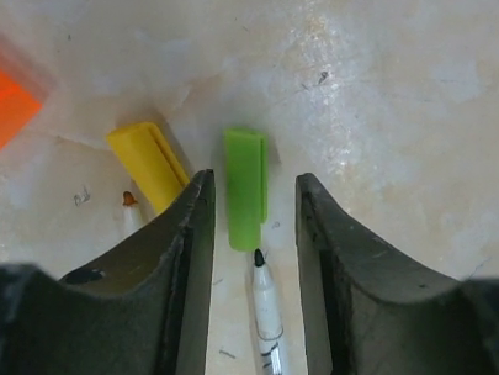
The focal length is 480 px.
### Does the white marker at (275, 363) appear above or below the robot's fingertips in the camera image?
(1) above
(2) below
(2)

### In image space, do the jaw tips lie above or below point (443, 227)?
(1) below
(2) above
(2)

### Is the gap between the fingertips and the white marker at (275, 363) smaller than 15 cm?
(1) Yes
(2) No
(1)

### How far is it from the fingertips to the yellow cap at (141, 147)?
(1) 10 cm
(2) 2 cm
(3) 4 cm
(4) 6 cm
(3)

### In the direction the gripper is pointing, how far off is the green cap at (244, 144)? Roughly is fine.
1 cm

